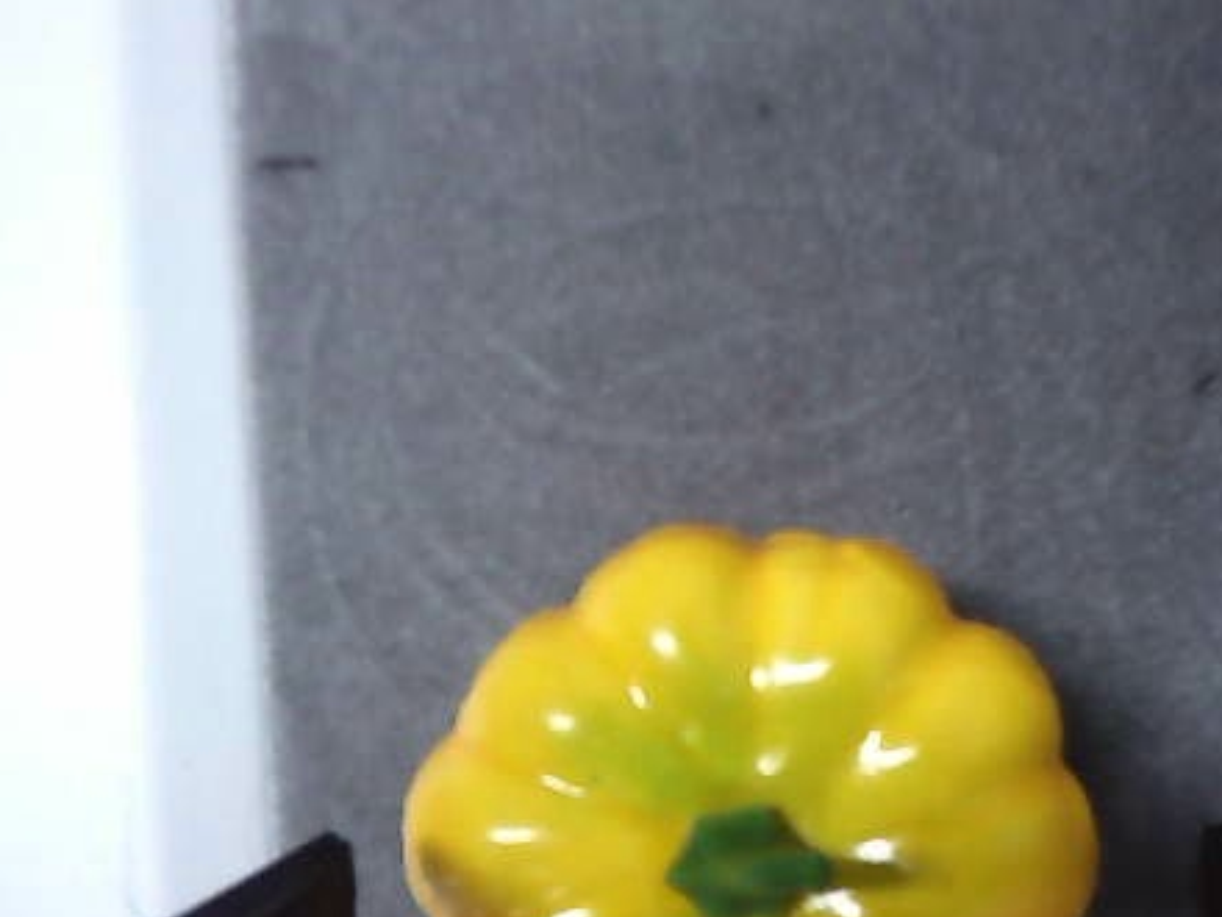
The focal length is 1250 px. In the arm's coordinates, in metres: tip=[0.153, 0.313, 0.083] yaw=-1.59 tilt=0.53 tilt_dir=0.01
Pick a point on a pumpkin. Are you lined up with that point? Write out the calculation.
Pumpkin: pixel (754, 868)
Spot straight below the gripper: (784, 868)
Gap right in the image ≈ -0.003 m
Gap up in the image ≈ 0.000 m
Image right, in the arm's axes = (cos(yaw), sin(yaw)) = (cos(-1.59), sin(-1.59)) = (-0.019, -1.000)
Image up, in the arm's axes = (-sin(yaw), cos(yaw)) = (1.000, -0.019)
Move = gap right × image right + gap up × image up = -0.003 × (-0.019, -1.000) + 0.000 × (1.000, -0.019) = (0.000, 0.003) m
Goal = tip + move = (0.153, 0.313) + (0.000, 0.003) = (0.153, 0.316) m
Length of the move = √(0.000² + 0.003²) = 0.003 m
Lined up (within 0.02 m)? 0.003 < 0.02, so yes
